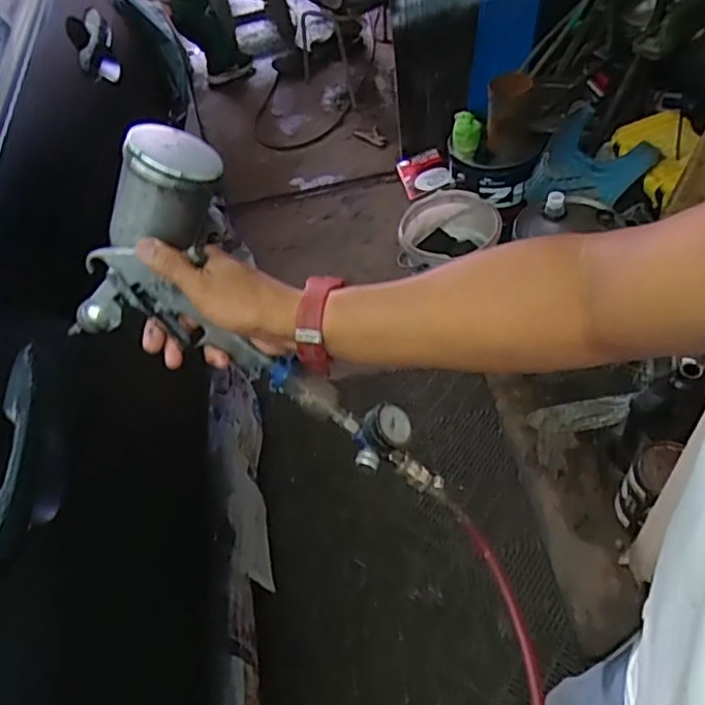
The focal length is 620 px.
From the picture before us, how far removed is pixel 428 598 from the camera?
1472 mm

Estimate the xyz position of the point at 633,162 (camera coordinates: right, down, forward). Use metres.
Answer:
(0.825, -0.557, 1.824)

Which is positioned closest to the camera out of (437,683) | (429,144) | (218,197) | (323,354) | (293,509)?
(323,354)

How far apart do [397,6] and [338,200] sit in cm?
72.8

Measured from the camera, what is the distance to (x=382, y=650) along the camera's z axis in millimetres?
1427

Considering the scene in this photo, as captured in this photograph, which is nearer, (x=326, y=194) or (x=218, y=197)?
(x=218, y=197)

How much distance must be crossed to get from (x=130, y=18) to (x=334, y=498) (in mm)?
1225

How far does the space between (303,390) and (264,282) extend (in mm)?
102

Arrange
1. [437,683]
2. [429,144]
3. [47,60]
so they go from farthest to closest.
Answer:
[429,144] → [437,683] → [47,60]

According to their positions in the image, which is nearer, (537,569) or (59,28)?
(59,28)

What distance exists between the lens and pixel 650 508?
4.428 feet

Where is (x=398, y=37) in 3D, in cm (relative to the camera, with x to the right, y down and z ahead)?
(15.3, -104.9, 206.9)

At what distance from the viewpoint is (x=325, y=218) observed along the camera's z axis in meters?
2.49

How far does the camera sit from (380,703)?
53.96 inches

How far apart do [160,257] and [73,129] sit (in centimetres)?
75.5

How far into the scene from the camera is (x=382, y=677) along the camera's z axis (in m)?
1.40

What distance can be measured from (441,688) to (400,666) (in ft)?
0.33

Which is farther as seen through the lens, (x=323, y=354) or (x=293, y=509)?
(x=293, y=509)

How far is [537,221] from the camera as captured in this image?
168.9 cm

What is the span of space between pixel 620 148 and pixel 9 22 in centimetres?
160.9

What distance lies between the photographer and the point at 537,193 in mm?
1797

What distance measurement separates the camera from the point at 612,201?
1.81m

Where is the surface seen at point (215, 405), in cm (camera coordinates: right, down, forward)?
(-30.6, 11.9, 138.9)
